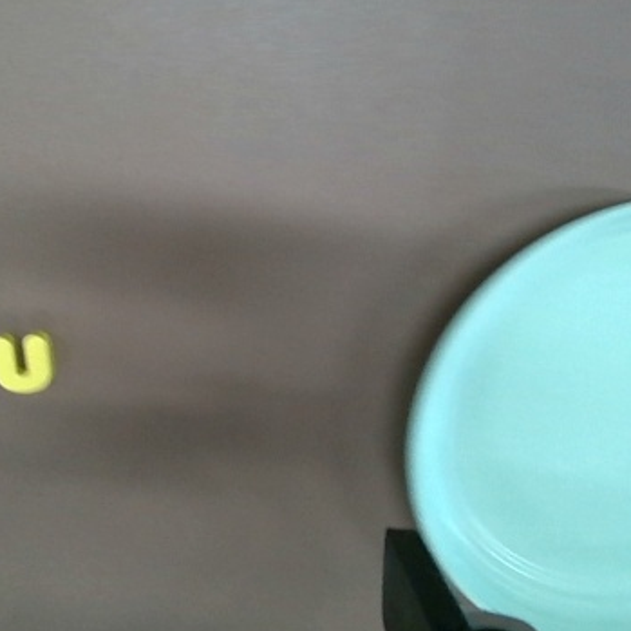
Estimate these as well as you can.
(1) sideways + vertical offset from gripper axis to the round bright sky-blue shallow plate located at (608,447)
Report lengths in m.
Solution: Right: 0.173 meters, down: 0.022 meters
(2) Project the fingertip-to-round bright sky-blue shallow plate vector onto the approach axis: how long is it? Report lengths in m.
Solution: 0.130 meters
